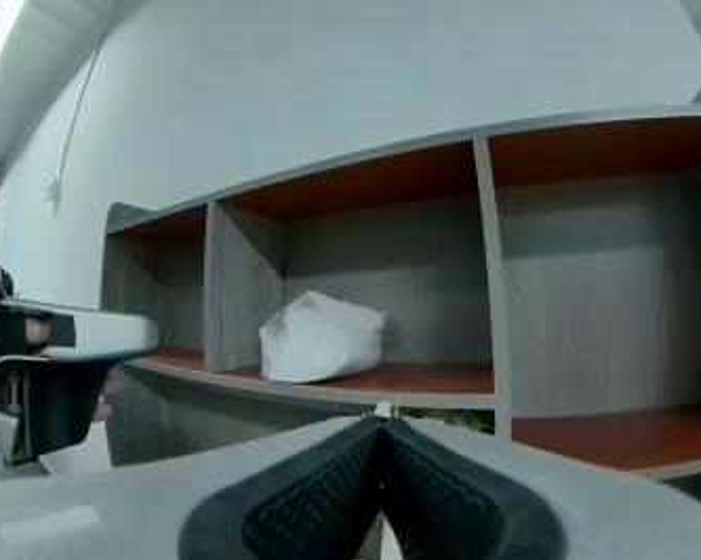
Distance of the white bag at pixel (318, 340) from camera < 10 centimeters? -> No.
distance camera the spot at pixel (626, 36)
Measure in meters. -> Roughly 0.265 meters.
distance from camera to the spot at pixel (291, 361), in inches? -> I'd estimate 12.1 inches.
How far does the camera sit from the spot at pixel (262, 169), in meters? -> It's 0.505 meters away.
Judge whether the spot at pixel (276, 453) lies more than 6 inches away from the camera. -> No.
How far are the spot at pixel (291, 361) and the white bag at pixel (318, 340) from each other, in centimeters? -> About 3.4 centimeters.
